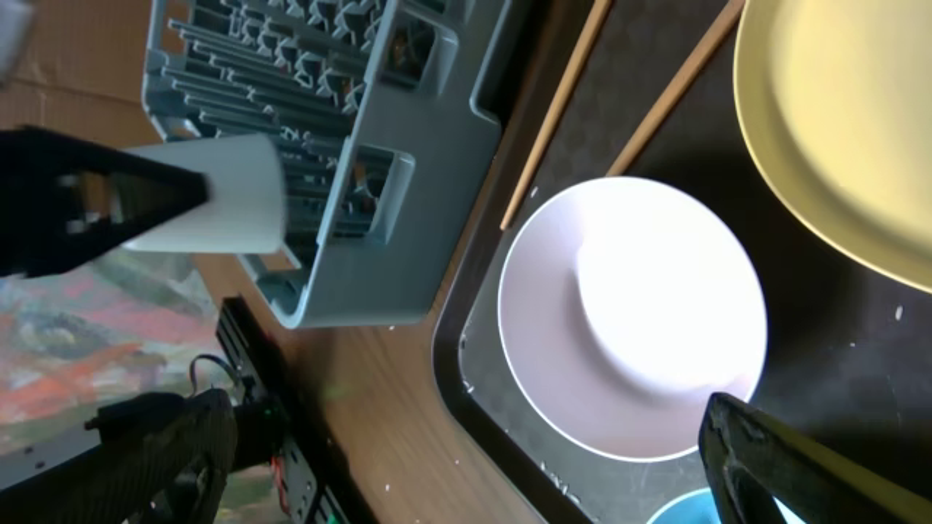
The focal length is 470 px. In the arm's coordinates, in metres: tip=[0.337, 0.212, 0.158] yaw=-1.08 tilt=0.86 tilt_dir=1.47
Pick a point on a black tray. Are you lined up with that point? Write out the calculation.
Black tray: pixel (846, 383)
Spot straight below the gripper: (711, 341)
Error right in the image ≈ 0.047 m
Error up in the image ≈ -0.012 m
Image right, in the arm's axes = (cos(yaw), sin(yaw)) = (cos(-1.08), sin(-1.08)) = (0.471, -0.882)
Image up, in the arm's axes = (-sin(yaw), cos(yaw)) = (0.882, 0.471)
Move = error right * image right + error up * image up = 0.047 * (0.471, -0.882) + (-0.012) * (0.882, 0.471) = (0.012, -0.047) m
New position = tip + move = (0.337, 0.212) + (0.012, -0.047) = (0.349, 0.165) m
Length of the move = sqrt(0.012^2 + (-0.047)^2) = 0.049 m
Lined up (within 0.02 m)? 0.049 >= 0.02, so no
